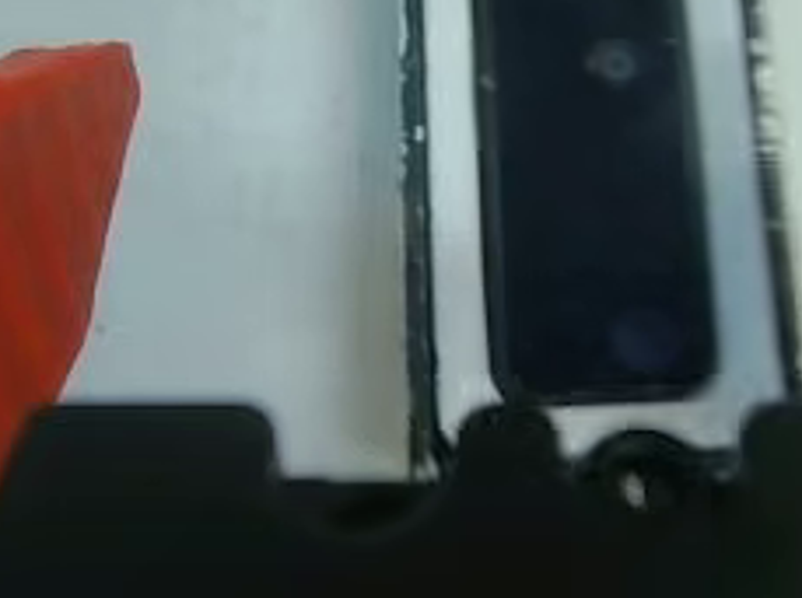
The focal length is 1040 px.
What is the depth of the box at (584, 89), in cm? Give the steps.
Actual size ≈ 4.6 cm
Opposite edges: (405, 105), (761, 75)
Size in the image = √((761 - 405)² + (105 - 75)²) = 357 px
Depth = focal length × actual size / size in the image = 1040 × 4.6 / 357 = 13.4 cm
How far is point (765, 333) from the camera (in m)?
0.128
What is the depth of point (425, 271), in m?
0.132
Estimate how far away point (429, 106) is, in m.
0.137
